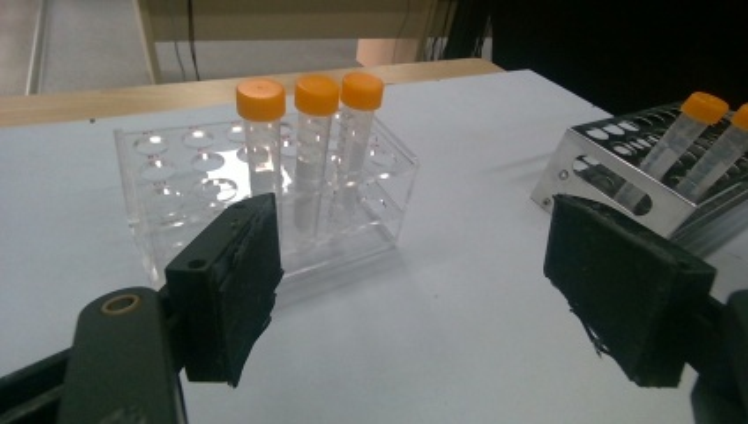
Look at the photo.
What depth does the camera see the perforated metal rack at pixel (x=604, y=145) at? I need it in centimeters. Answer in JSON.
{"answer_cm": 28.7}
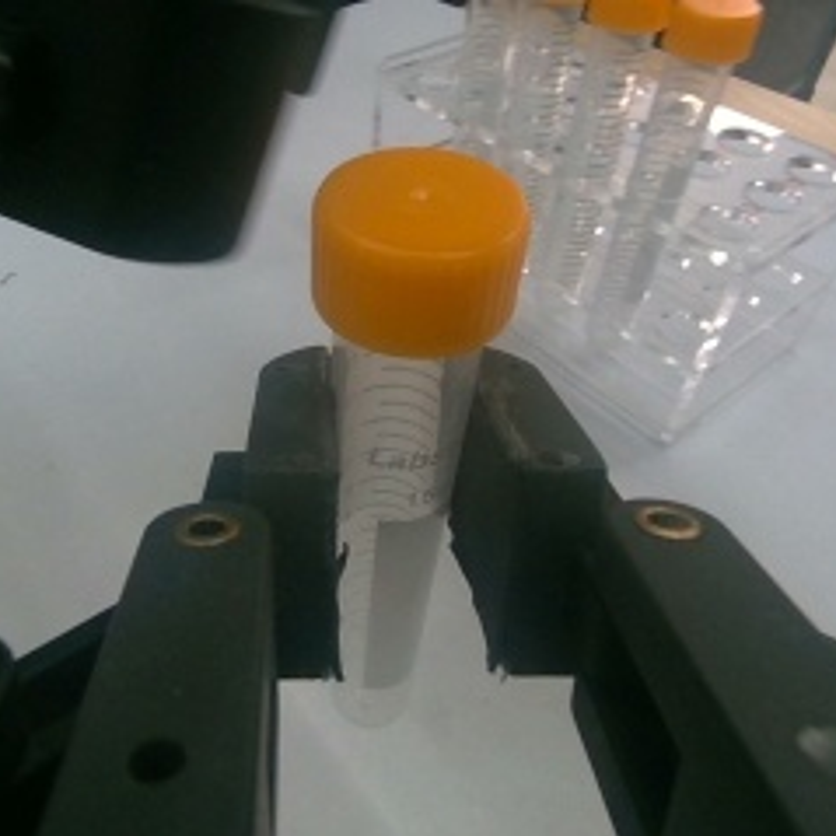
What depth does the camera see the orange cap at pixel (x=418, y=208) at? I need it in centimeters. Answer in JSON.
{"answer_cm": 6.4}
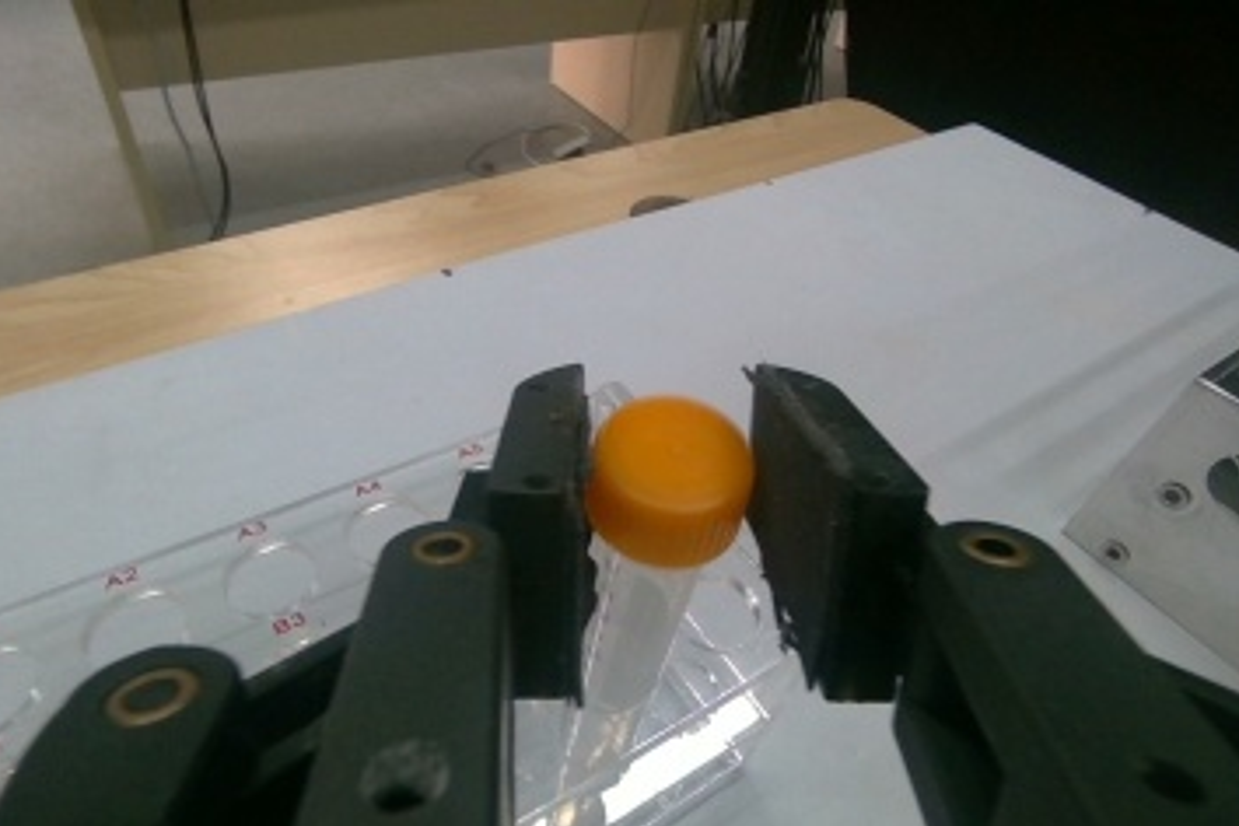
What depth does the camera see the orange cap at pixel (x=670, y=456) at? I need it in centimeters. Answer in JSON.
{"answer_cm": 9.4}
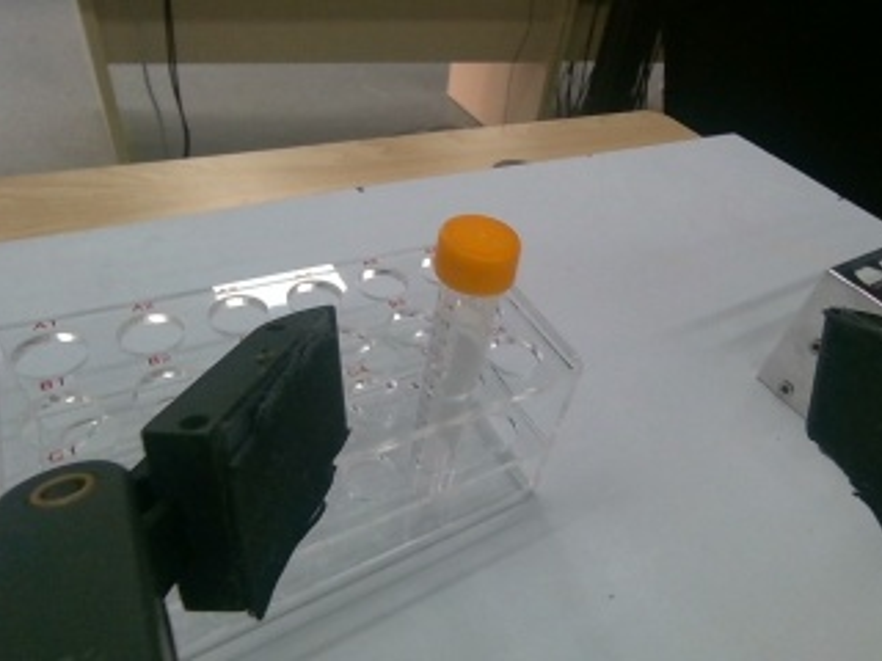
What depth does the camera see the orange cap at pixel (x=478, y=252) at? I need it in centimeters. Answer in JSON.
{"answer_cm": 14.5}
